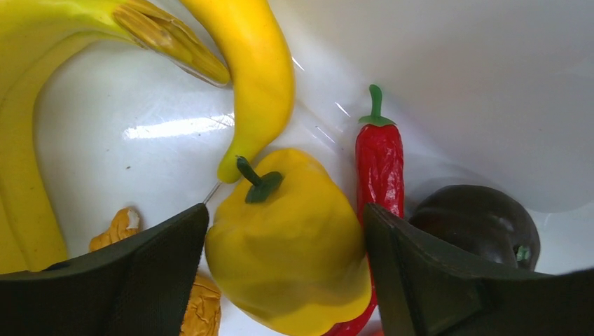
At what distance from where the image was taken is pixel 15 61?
117 mm

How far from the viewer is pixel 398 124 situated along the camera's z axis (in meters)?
0.182

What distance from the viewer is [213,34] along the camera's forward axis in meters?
0.133

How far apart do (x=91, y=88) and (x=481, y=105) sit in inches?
8.95

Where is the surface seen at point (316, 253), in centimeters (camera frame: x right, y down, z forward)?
(0.6, 3.0, 11.2)

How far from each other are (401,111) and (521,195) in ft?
0.343

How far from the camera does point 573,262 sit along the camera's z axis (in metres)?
0.215

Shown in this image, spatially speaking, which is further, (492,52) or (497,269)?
(492,52)

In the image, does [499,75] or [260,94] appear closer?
[260,94]

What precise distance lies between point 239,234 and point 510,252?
0.122 m

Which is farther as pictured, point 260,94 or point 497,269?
point 260,94

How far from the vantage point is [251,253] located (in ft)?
0.376

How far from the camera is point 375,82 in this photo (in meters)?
0.177

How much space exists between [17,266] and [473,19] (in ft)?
0.879

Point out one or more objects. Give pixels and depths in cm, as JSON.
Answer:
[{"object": "dark brown fruit", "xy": [473, 218], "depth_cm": 14.4}, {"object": "red chili", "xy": [379, 164], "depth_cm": 15.8}, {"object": "banana", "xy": [263, 63], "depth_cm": 13.7}, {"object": "yellow pepper", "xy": [294, 224], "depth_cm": 11.2}, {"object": "white tub", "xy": [456, 78], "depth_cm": 18.4}]

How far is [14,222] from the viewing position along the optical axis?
5.30 inches

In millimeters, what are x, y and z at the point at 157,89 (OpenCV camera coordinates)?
(-78, -45, 165)

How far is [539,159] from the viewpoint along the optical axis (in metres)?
0.199
